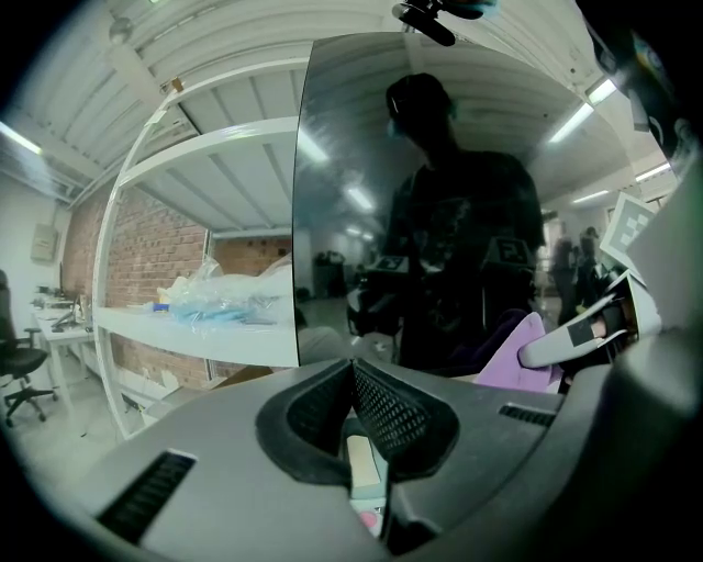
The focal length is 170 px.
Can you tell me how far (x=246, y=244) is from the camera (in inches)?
35.40

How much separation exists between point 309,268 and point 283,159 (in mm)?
398

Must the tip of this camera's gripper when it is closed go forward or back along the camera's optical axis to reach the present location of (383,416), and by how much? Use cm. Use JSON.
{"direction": "back", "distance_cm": 4.0}

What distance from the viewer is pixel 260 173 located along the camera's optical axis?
16.82 inches

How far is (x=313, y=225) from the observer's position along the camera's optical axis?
0.586 feet

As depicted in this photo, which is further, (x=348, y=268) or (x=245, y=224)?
(x=245, y=224)

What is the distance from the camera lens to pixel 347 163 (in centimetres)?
17.5

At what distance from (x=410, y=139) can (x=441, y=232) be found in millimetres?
119

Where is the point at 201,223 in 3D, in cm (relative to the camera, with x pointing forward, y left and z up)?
(67.7, 77.6, 27.8)

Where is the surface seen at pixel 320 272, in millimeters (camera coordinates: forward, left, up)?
(178, 32, 4)

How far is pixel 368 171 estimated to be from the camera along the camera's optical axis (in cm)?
16.8

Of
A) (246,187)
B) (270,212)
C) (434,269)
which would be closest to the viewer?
(434,269)

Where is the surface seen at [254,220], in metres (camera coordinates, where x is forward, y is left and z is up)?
(0.735, 0.472, 0.279)

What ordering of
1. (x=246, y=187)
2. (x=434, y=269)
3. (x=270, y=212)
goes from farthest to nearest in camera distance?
1. (x=270, y=212)
2. (x=246, y=187)
3. (x=434, y=269)

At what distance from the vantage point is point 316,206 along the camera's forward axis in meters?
0.178

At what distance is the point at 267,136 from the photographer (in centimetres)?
28.4

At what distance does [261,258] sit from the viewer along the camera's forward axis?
2.963ft

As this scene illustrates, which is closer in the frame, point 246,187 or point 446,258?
point 446,258

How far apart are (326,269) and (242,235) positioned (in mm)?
939

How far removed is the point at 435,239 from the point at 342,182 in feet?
0.400

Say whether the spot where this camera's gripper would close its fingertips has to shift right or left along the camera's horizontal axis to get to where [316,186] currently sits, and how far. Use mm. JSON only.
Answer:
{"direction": "left", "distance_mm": 46}

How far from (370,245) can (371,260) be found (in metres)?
0.016

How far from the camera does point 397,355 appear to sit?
0.163 meters

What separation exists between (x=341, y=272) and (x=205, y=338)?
239 millimetres

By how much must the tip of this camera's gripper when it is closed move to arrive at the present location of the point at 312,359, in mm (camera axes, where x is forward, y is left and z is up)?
(68, 51, -43)

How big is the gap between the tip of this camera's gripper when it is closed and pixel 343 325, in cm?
6.3

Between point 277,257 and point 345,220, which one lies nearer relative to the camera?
point 345,220
